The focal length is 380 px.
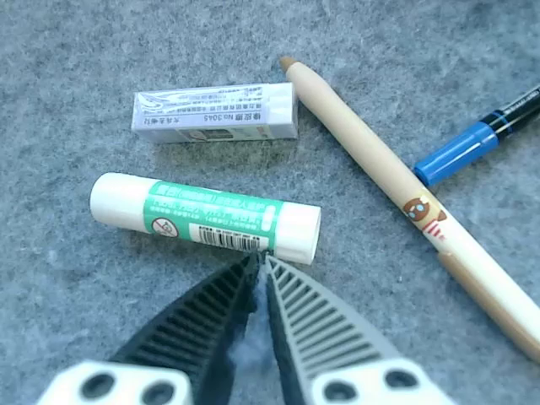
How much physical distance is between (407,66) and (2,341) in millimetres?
194

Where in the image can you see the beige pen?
[405, 207]

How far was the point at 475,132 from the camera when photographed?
0.126 metres

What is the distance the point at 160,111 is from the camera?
0.457 feet

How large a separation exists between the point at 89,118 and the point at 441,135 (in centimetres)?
14.0

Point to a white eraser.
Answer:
(214, 113)

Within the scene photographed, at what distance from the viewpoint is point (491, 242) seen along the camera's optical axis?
0.419ft

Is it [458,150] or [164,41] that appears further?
[164,41]

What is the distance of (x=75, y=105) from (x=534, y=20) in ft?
0.593

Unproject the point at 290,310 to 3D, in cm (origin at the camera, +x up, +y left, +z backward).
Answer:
(-2.9, -0.6, -10.2)

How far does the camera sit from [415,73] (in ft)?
0.456

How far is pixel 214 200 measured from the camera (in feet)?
0.426

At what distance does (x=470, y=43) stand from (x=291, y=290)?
109 mm

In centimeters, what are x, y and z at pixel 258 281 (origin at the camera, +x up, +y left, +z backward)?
(-2.6, 0.4, -12.7)

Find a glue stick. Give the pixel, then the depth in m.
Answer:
[205, 218], 0.129 m

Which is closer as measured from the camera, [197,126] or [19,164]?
[197,126]

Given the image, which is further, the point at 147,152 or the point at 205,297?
the point at 147,152

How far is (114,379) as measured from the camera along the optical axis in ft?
0.242

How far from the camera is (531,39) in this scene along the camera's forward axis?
133 mm

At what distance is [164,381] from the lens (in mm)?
73
